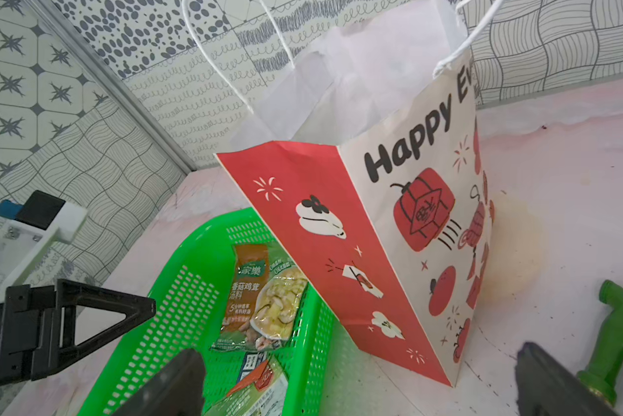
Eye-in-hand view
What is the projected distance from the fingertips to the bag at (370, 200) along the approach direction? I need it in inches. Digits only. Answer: 3.8
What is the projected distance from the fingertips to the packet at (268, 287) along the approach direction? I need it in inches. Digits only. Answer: 11.3
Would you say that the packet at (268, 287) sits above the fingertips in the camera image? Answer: Yep.
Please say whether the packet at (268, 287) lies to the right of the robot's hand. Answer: Nope.
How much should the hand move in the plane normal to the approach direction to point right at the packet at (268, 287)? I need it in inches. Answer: 4.9 to the left, 10.0 down
